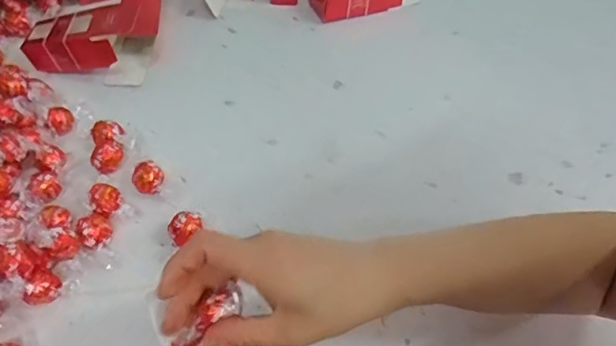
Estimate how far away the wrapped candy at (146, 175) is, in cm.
47.8
